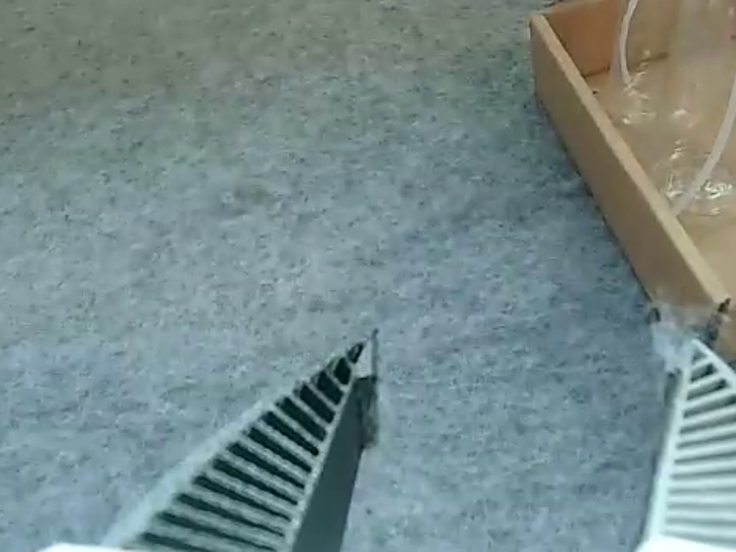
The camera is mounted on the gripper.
Prompt: Please determine how far apart the spot at 452,394 and the grey carpet @ 212,190 are.
Response: 5.8 inches

Prompt: Please tell me whether the spot at 289,364 or the grey carpet @ 212,190 is farther from the camera.
Response: the grey carpet @ 212,190

Prompt: Which has the larger depth value, the spot at 424,138 or the spot at 357,11?
Response: the spot at 357,11

Prompt: From where this photo was taken, how far away is the spot at 582,19?
Response: 11.4 inches

